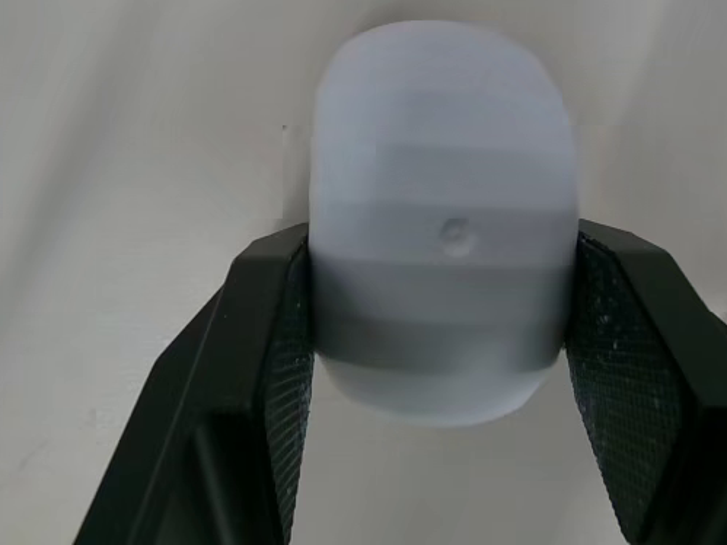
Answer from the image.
**Question:** Work out how far the lid at (445, 299) is from the camera's viewpoint. [centimetres]
**Answer:** 8.0

**Question:** I'm about to grab the lid at (445, 299). How wide is it (centimetres)?
**Answer:** 3.9

**Question:** I'm curious how long the lid at (445, 299) is. [centimetres]
**Answer:** 6.0

